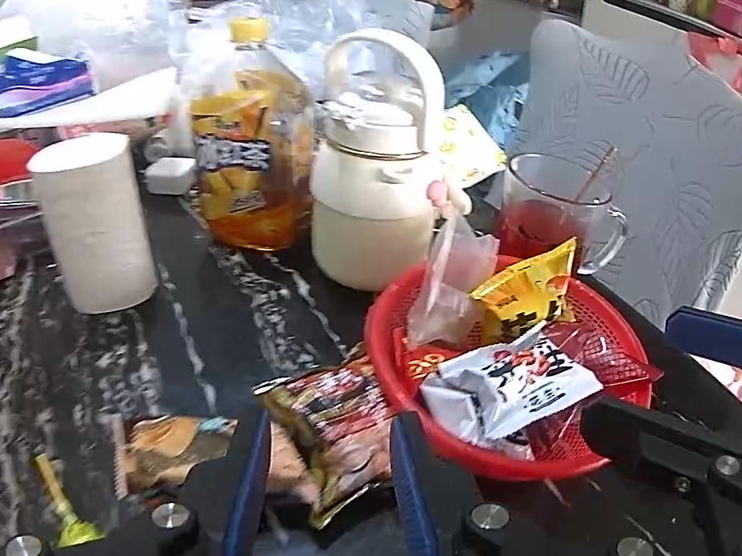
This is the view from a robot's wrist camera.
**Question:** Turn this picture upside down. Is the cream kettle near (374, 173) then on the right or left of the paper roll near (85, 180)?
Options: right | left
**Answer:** left

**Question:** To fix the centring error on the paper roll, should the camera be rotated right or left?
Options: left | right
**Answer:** left

